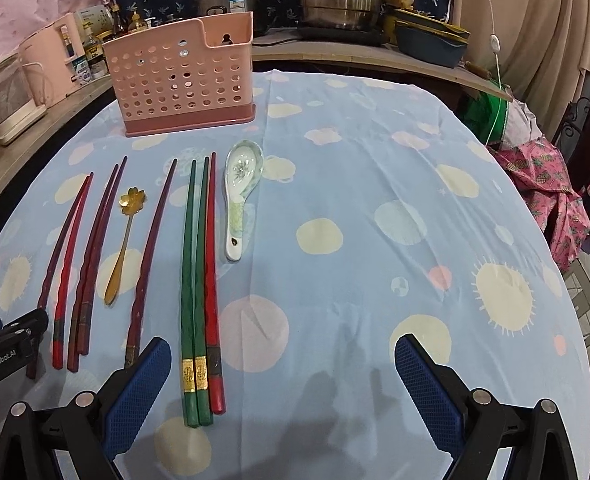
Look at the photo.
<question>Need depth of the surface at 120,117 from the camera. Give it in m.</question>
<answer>Roughly 0.368 m.</answer>
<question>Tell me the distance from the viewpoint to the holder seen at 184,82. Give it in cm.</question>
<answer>Close to 27.5 cm.</answer>
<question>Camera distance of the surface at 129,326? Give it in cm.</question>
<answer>Its depth is about 15.4 cm.</answer>
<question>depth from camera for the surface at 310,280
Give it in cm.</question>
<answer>17.9 cm or so.</answer>
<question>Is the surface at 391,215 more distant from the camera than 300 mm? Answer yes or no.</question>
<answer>No</answer>
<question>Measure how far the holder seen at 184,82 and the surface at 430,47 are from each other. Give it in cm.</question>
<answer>Somewhere around 68.6 cm.</answer>
